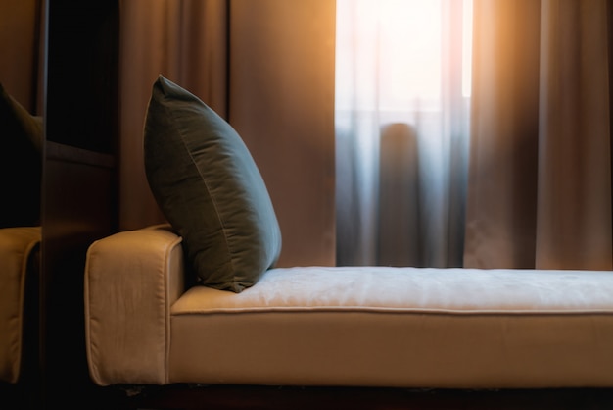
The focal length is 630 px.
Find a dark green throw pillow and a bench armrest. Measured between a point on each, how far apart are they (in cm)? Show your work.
Dark green throw pillow: at (209, 189), depth ≈ 124.7 cm
Bench armrest: at (131, 303), depth ≈ 116.2 cm
Offset across the image ≈ 24.6 cm
Depth offset = 124.7 − 116.2 = 8.5 cm
Distance = √(offset across the image² + depth offset²) = √(24.6² + 8.5²) = 26.0 cm
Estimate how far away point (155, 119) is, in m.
1.246
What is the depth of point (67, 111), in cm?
154.5
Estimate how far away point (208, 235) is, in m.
1.250
